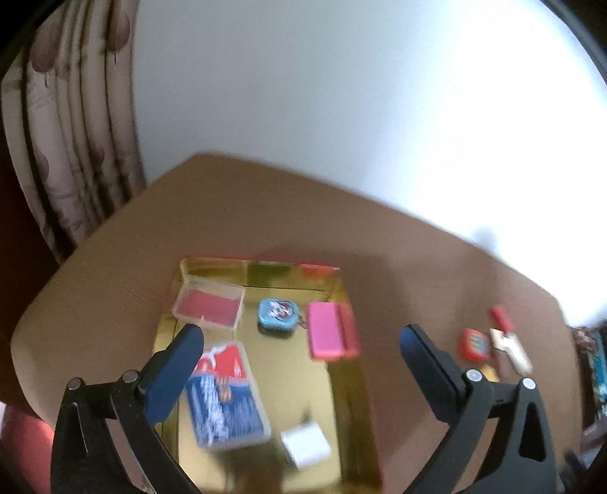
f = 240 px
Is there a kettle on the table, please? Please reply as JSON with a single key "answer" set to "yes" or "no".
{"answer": "no"}
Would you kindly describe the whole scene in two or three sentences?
A brown table with rounded corners stands against a pale wall, with a patterned curtain at the left. On it is an open, gold-coloured container holding several small items, including a blue, white and red pack, a small blue object and a bright pink block-like item. A few more small objects lie on the right side of the table, and two dark gripper fingers reach in from the bottom of the view.
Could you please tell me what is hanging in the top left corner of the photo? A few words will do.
A patterned curtain
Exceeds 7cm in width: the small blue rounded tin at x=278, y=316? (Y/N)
N
